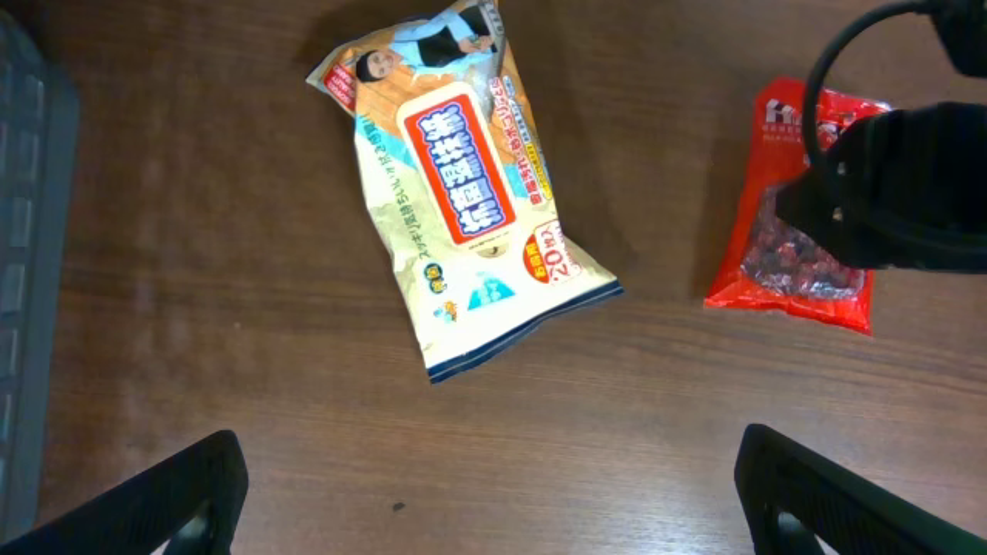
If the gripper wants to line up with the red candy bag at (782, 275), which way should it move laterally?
right
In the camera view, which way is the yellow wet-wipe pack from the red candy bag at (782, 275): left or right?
left
